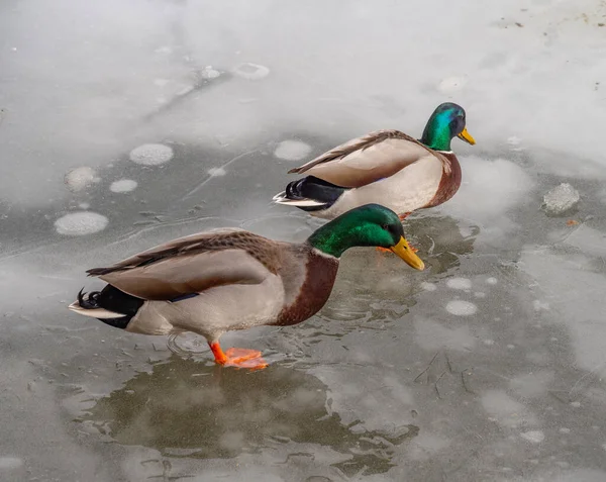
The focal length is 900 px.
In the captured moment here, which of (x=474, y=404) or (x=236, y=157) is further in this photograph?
(x=236, y=157)

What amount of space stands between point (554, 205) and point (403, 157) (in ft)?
2.84

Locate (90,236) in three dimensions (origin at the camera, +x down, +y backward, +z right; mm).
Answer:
(-20, -4379, -1035)

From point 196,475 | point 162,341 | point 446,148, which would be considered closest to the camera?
point 196,475

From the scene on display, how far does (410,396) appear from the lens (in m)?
3.46

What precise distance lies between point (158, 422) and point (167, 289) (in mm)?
496

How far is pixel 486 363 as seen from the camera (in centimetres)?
364

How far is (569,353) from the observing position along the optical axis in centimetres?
369

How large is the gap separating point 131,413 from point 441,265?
1.66 meters

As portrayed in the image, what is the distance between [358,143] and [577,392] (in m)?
1.59

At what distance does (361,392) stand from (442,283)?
87 centimetres

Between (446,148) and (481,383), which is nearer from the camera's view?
(481,383)

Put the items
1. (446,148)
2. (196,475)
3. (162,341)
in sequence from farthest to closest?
(446,148) > (162,341) > (196,475)

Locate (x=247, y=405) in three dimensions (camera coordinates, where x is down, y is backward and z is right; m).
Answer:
(0.63, -3.45, -0.21)

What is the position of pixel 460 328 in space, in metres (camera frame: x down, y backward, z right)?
(0.37, -3.83, 0.67)

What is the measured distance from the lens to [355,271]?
4.26 metres

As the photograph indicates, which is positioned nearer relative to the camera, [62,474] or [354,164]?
[62,474]

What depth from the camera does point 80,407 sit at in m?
3.41

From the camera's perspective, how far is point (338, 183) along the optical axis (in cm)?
425

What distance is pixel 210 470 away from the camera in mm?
3135

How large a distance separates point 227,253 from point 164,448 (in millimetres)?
769

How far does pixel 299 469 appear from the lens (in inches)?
123

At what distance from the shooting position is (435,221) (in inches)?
183
